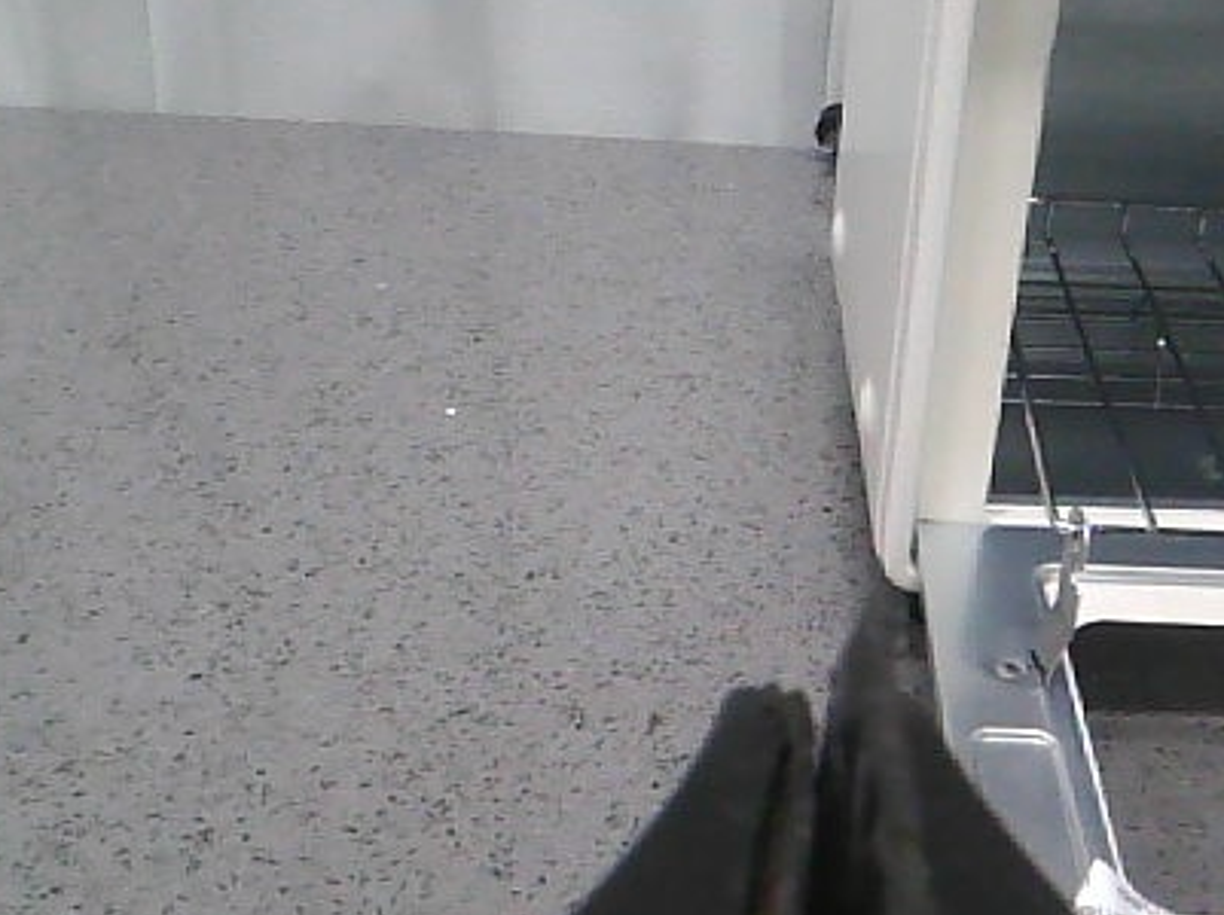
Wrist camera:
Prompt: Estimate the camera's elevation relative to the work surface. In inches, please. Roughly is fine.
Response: 10

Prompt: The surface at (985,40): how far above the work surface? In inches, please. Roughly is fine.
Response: 7

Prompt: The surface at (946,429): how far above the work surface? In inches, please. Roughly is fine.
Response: 3

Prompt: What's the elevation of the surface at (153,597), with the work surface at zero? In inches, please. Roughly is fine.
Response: 0

